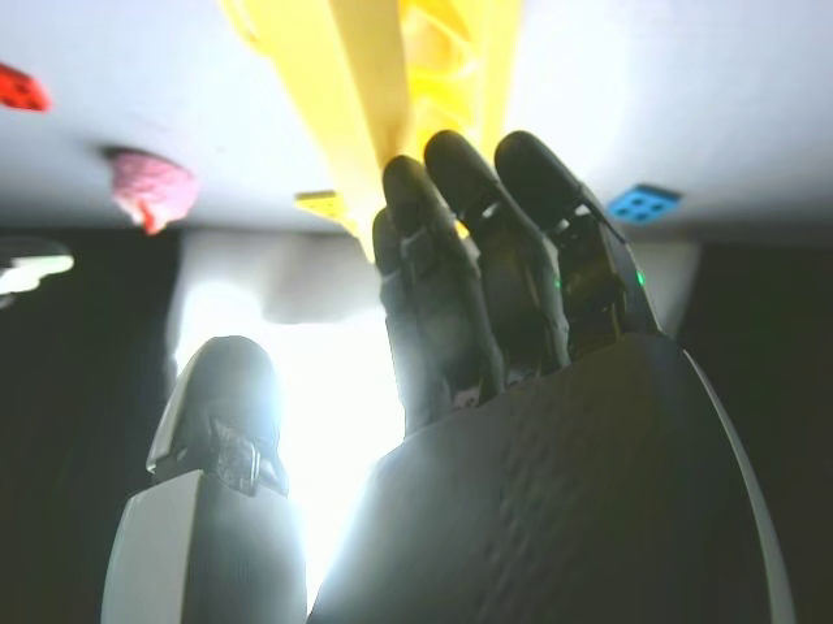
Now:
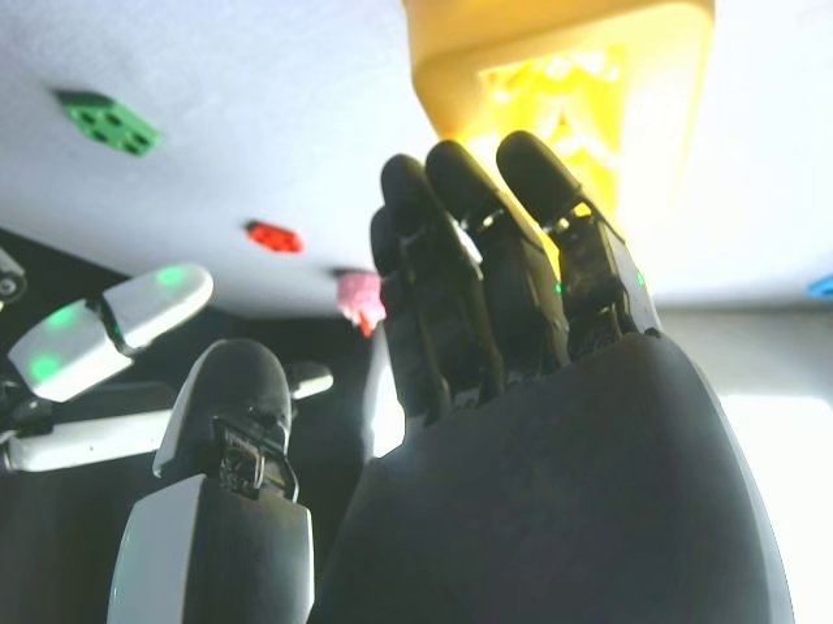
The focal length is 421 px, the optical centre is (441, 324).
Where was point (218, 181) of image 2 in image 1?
out of view
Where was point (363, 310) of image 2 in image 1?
[146, 202]
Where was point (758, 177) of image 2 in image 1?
[558, 55]
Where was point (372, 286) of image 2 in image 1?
[156, 173]
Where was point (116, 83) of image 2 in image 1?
out of view
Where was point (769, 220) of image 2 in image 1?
[571, 117]
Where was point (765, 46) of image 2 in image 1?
out of view
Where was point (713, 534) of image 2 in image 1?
on the gripper
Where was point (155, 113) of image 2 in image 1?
out of view
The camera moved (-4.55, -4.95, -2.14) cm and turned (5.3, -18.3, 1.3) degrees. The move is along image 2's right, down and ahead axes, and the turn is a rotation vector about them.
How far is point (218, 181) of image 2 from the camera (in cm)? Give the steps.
Same point in image 1: out of view, so can't triangulate
Estimated depth ≈ 31.5 cm
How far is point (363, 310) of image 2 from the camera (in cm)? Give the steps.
Same point in image 1: (146, 202)
Lens distortion: small
With the camera's turn undone = (146, 202) rotated by (-5.3, 18.3, -1.3) degrees = (316, 262)
Parallax in y = 262 − 310 = -48 px
Pixels from centre = 262 − 324 = -62 px
Depth = (focal length × move down − pixels from centre × move ahead) ÷ parallax = (421 × (-4.95) − (-62) × (-2.14)) ÷ (-48) = (-2083.95 − 132.68) ÷ (-48) = -2216.63 ÷ (-48) = 46.2 cm
